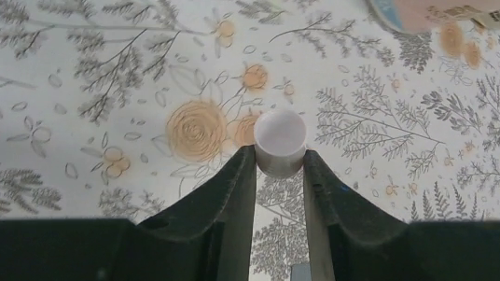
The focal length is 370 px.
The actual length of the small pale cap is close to 3 cm.
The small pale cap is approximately 2 cm in width.
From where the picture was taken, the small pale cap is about 14 cm away.
